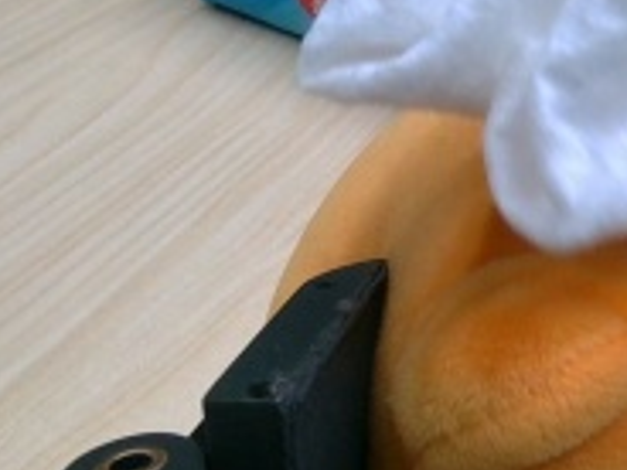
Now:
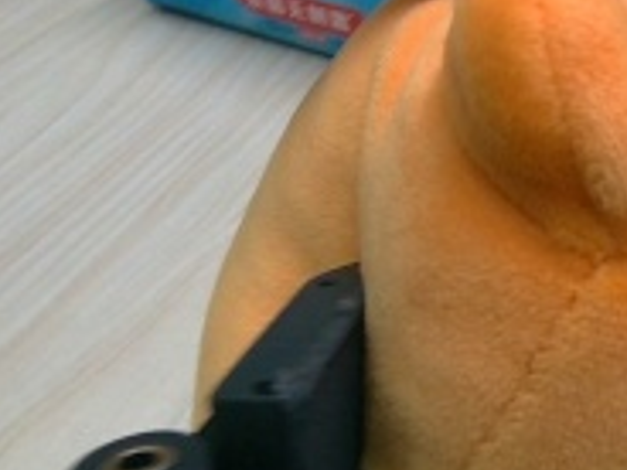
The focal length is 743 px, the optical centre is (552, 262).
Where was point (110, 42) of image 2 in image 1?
[159, 37]
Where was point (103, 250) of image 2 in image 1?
[146, 263]
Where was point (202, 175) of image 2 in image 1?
[255, 189]
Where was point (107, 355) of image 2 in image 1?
[147, 384]
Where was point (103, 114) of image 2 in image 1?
[150, 113]
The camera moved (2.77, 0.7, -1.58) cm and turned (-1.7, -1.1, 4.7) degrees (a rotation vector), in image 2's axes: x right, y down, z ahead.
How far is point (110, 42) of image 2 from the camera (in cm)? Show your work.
Match in image 1: (159, 37)
Lens distortion: small
Without the rotation = (159, 37) rotated by (1.7, 1.1, -4.7) degrees = (156, 48)
Shift in x = 156 - 110 = 46 px
Pixels from centre = 156 - 552 = -396 px
Depth = (focal length · move right - pixels from centre · move ahead) / shift = (743 · 2.77 - (-396) · (-1.58)) / 46 = (2058.11 - 625.68) / 46 = 1432.43 / 46 = 31.1 cm
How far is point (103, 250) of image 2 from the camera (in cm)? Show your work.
Match in image 1: (146, 263)
Lens distortion: small
Without the rotation = (146, 263) rotated by (1.7, 1.1, -4.7) degrees = (165, 273)
Shift in x = 165 - 103 = 62 px
Pixels from centre = 165 - 552 = -387 px
Depth = (focal length · move right - pixels from centre · move ahead) / shift = (743 · 2.77 - (-387) · (-1.58)) / 62 = (2058.11 - 611.46) / 62 = 1446.65 / 62 = 23.3 cm
